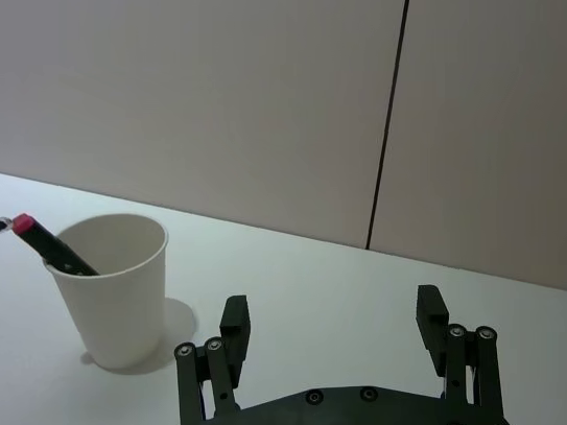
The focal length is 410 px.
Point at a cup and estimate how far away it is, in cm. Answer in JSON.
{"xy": [109, 292], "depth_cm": 29.7}
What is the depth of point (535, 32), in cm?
37.4
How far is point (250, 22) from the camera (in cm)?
43.2
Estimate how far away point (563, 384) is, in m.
0.39
